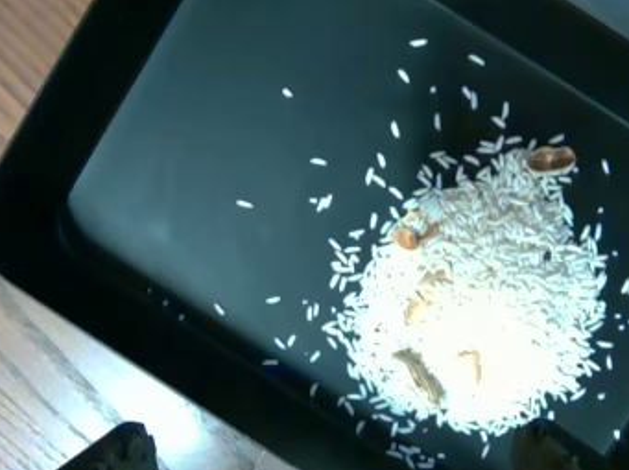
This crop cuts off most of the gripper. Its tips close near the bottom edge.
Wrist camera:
Looking down from my wrist, is the black tray @ (117, 233) off to my left?

yes

How deep is the black tray @ (117, 233) relative to the fingertips, in the gripper's pointing direction? In centimetres, please. Just the number.

15.8

